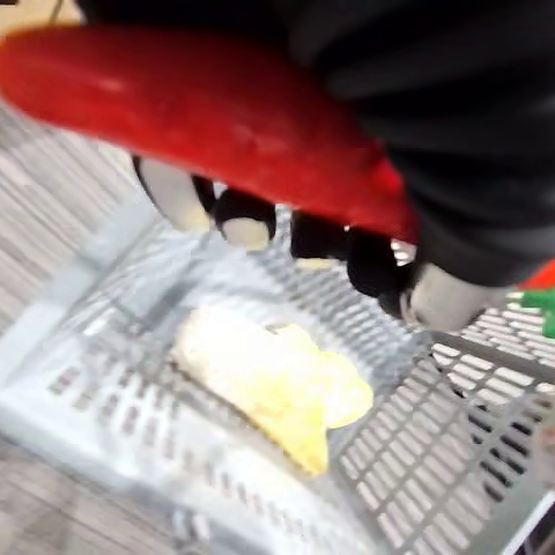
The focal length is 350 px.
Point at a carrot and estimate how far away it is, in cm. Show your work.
Pixel: (202, 116)
Edges: (196, 172), (242, 39)
Size in the image = √((242 − 196)² + (172 − 39)²) = 141 px
Physical size ≈ 2.7 cm
Depth = focal length × physical size ÷ size in the image = 350 × 2.7 ÷ 141 = 6.7 cm
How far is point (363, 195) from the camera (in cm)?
8.2
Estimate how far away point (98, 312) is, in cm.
20.7
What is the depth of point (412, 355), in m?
0.393
